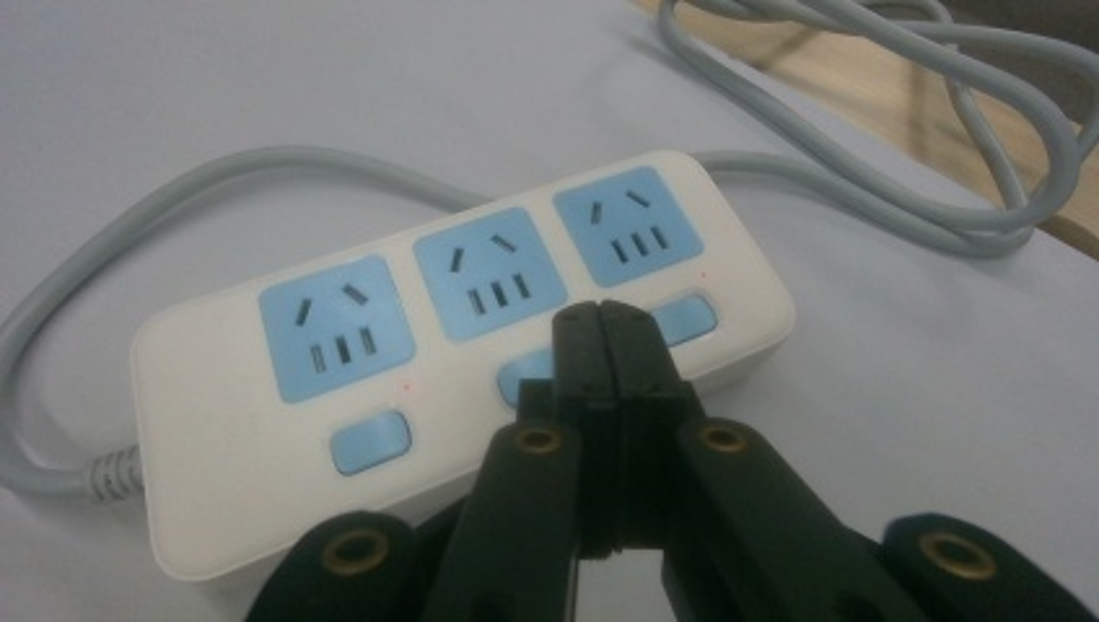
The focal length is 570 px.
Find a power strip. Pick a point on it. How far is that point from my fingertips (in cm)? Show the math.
Where the fingertips would meet: at (593, 343), depth ≈ 11.2 cm
Power strip: at (452, 351), depth ≈ 14.5 cm
Forward = object depth - fingertip depth = 14.5 - 11.2 = 3.3 cm
Right of the fingertips ≈ -3.3 cm
Down from the fingertips ≈ 0.4 cm
Total distance = √(forward² + right² + down²) = √(3.3² + (-3.3)² + 0.4²) = 4.7 cm
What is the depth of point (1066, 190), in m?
0.172
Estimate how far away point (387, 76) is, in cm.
22.8
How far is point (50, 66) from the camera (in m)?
0.222
